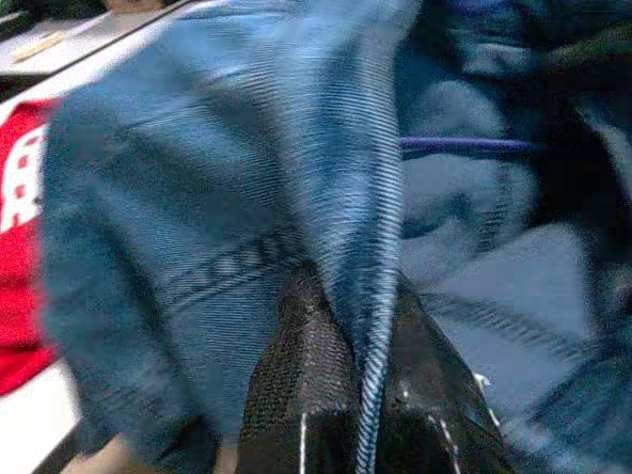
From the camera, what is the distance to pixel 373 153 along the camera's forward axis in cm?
7.3

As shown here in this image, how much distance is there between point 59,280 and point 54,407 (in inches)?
6.83

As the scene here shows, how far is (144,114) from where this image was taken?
10.8 cm

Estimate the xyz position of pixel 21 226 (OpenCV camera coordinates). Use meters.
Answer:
(-0.233, -0.008, 0.339)

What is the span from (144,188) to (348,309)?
7.3 centimetres

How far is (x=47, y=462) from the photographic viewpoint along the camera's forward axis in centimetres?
23.0

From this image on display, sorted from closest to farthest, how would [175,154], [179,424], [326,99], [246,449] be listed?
[246,449], [326,99], [175,154], [179,424]

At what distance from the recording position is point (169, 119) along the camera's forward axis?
106 millimetres

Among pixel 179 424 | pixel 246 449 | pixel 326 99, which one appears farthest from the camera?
pixel 179 424

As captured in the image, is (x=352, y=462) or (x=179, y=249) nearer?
(x=352, y=462)

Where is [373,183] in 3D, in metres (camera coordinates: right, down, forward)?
(0.009, -0.009, 0.071)

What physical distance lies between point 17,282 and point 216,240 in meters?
0.259

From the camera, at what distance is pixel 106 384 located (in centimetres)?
13.9

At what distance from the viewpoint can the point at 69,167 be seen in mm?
121

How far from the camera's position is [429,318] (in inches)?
2.75

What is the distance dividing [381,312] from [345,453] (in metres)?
0.020

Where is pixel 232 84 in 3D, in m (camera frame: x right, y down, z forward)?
(-0.018, -0.033, 0.094)

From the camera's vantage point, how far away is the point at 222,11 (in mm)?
125

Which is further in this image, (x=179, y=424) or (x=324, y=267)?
(x=179, y=424)

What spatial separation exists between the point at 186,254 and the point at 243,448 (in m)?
0.067

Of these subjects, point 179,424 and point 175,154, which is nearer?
point 175,154

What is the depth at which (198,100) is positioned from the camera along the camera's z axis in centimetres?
10.3

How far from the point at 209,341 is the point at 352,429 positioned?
6.8cm
